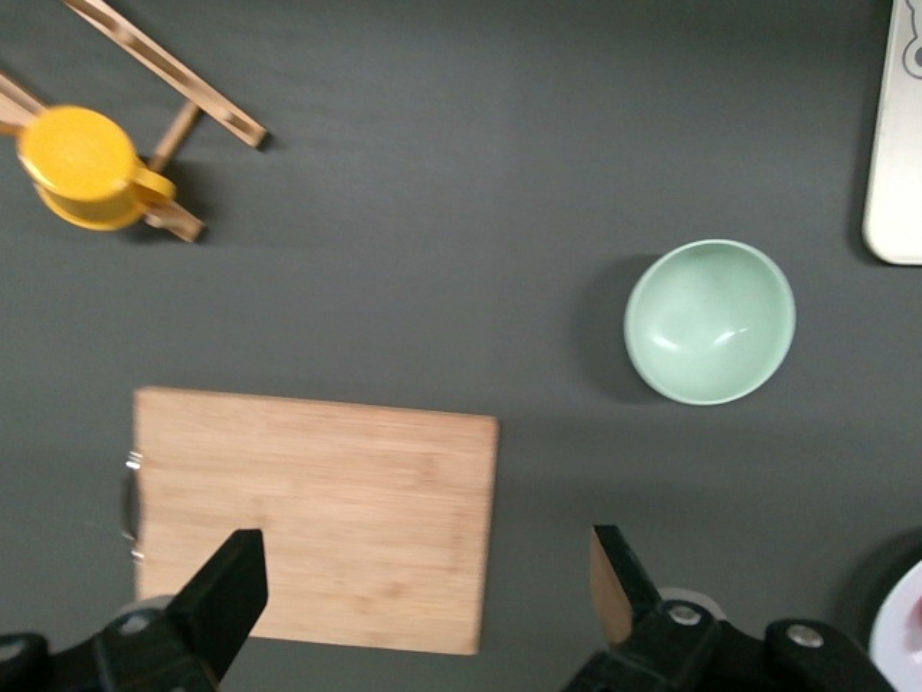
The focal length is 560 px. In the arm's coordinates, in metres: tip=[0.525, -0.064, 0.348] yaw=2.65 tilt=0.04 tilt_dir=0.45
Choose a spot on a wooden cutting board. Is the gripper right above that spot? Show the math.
Wooden cutting board: at (369, 498)
Spot straight below the gripper: (463, 374)
Gap right in the picture ≈ -0.090 m
Gap up in the picture ≈ -0.114 m
Picture right, in the arm's axes = (cos(yaw), sin(yaw)) = (cos(2.65), sin(2.65)) = (-0.882, 0.472)
Picture up, in the arm's axes = (-sin(yaw), cos(yaw)) = (-0.472, -0.882)
Move = gap right · picture right + gap up · picture up = -0.090 · (-0.882, 0.472) + (-0.114) · (-0.472, -0.882) = (0.133, 0.058) m
New position = tip + move = (0.525, -0.064) + (0.133, 0.058) = (0.658, -0.006) m
Length of the move = √(0.133² + 0.058²) = 0.145 m
Lined up (within 0.02 m)? 0.145 ≥ 0.02, so no
